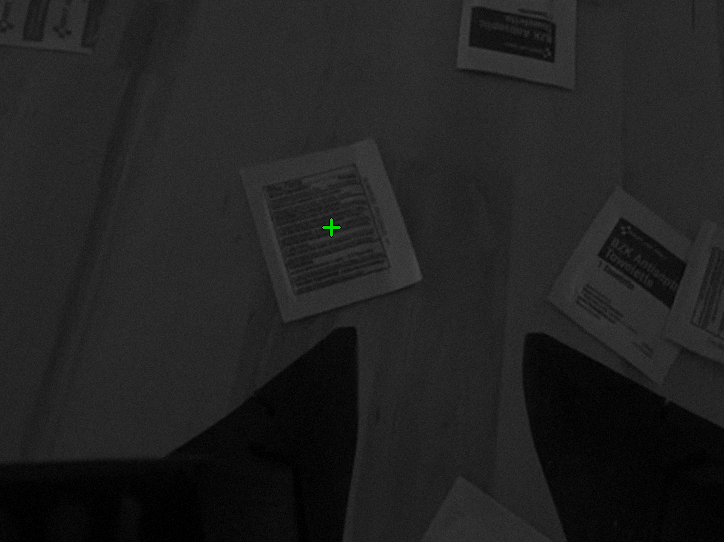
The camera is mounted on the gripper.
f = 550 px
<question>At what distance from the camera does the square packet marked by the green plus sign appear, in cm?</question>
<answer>19.1 cm</answer>
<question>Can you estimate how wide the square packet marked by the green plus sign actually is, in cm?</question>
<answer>5.0 cm</answer>
